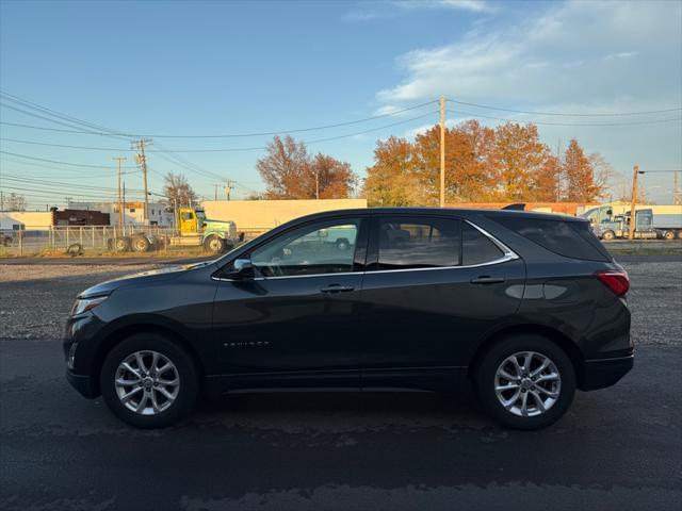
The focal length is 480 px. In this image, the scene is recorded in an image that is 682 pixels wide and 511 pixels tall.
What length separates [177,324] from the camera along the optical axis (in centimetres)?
375

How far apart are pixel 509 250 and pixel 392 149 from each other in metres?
54.0

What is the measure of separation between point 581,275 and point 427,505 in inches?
84.9

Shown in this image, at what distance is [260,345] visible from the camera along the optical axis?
12.3ft

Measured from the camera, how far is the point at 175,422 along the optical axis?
3.90 m

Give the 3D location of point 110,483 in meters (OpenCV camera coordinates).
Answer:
(-1.50, 1.48, 3.09)

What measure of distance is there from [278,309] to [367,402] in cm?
143

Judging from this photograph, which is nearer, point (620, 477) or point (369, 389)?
point (620, 477)

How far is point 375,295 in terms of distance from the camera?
3713 millimetres

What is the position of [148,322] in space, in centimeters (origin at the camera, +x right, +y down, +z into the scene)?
(-152, 53, 375)

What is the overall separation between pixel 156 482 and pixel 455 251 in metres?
2.73

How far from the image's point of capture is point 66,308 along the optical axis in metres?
9.66

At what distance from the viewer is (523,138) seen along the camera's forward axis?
5412 centimetres

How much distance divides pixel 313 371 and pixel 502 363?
1.50m

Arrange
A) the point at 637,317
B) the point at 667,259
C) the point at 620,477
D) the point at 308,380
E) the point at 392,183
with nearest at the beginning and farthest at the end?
the point at 620,477
the point at 308,380
the point at 637,317
the point at 667,259
the point at 392,183

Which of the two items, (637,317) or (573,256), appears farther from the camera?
(637,317)

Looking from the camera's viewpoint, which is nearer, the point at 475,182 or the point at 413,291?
the point at 413,291

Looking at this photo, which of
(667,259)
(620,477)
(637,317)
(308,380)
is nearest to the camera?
(620,477)

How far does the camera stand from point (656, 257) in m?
21.5

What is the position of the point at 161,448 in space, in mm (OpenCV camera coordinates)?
(-1345, 1449, 3562)

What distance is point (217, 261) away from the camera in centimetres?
392

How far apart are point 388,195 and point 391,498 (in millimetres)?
49297

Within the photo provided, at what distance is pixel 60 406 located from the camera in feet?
14.5
